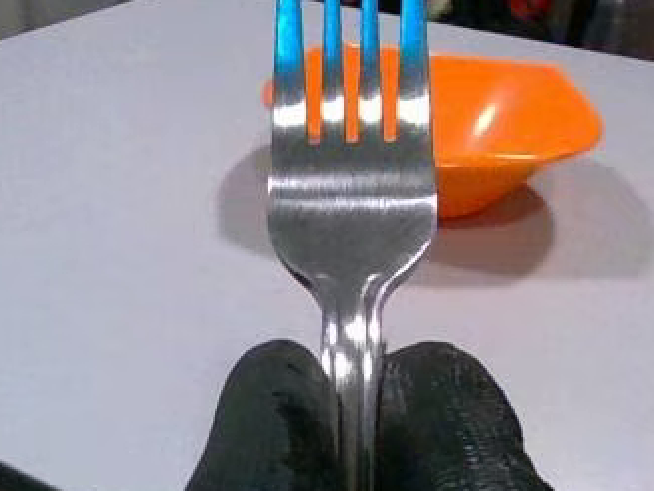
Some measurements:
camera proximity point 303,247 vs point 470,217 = point 303,247
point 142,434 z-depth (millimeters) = 284
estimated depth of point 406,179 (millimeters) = 118
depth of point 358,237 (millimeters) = 113
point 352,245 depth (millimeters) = 112
